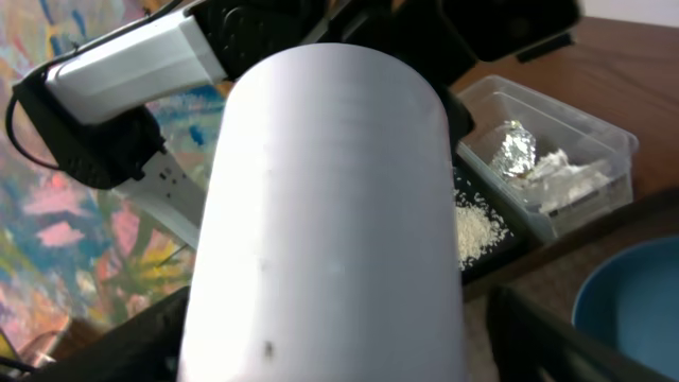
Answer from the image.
From where this photo was taken, how far away is pixel [474, 347] (inches)? Round it. Don't use digits. Fifteen inches.
Estimate how far pixel [66, 108] lies from pixel [474, 347] in the physical scene. (Unit: inches) Round it. Don't use digits. Nineteen inches.
depth from camera for pixel [394, 254]
(Unit: inches) Round it. Don't use digits. Three inches.
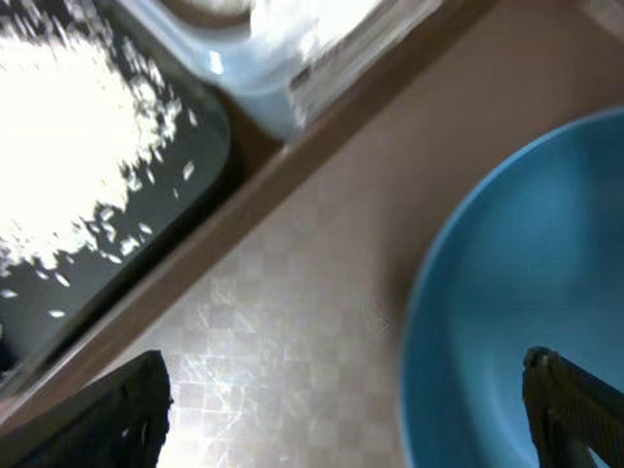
From where this photo was taken, how far away is pixel [568, 293] (inches)? Round it. Don't use digits. Seven inches.
Estimate how far pixel [524, 160] lies from pixel [391, 280] in the physical scene. (Unit: inches) Round it. Don't use digits. Three inches.
depth from camera for pixel [524, 160]
(Unit: inches) Round it. Don't use digits. Six inches.
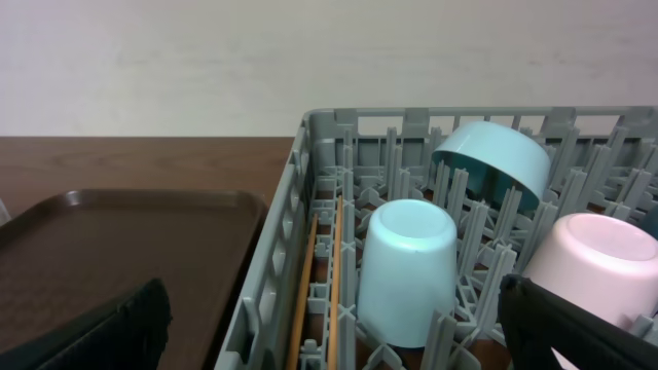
From where this photo was taken, how far away is pixel [180, 285] (inches)? Round it. Don't use digits. Thirteen inches.
Estimate how far pixel [180, 285] lies from pixel [532, 323] in the physical scene. (Unit: inches) Round it. Don't use digits. Twelve inches.
depth from camera for pixel [600, 96]
(Unit: inches) Round it. Don't use digits. Twenty-one inches.
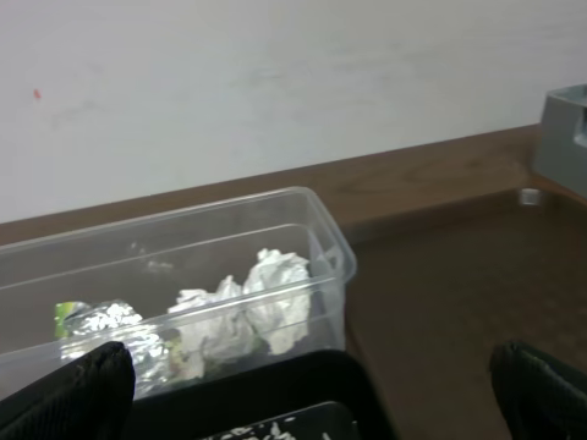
From where this photo was taken, how far away is pixel [369, 355] (inches)? Round it. Don't use digits. Twelve inches.
Estimate how far pixel [396, 407] lies from pixel [132, 109] in the physical scene. (Unit: inches) Round it. Don't use digits. Twenty inches.
depth from camera for pixel [198, 410]
(Unit: inches) Round it. Don't use digits. Ten inches.
